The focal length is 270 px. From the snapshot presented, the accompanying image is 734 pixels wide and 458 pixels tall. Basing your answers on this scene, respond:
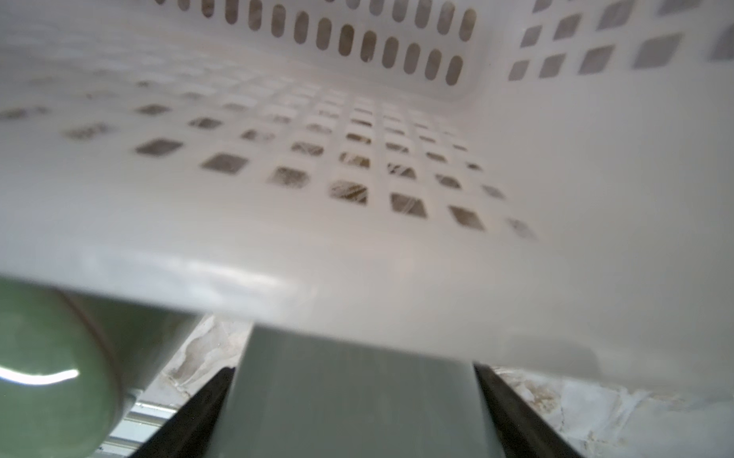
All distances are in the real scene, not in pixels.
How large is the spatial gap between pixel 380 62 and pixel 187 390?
22.1cm

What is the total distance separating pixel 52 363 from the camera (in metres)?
0.06

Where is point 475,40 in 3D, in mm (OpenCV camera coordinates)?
(45, -73, 113)

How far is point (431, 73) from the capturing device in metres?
0.12

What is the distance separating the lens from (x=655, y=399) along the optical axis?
19.0 centimetres

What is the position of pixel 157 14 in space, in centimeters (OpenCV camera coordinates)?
(-8.6, -8.2, 10.6)

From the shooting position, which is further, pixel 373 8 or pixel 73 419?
pixel 373 8

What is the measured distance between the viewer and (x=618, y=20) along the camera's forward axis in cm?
7.3

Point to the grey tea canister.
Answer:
(352, 403)

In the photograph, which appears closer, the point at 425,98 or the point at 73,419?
the point at 73,419

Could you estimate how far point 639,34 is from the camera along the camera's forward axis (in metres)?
0.07

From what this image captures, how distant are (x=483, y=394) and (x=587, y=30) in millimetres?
106

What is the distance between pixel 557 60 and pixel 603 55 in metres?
0.01

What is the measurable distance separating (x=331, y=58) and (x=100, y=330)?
11.6 centimetres

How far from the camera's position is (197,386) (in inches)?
6.91

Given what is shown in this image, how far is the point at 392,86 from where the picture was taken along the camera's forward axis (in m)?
0.12

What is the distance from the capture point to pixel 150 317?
0.263 ft

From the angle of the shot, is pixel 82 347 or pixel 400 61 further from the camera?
pixel 400 61
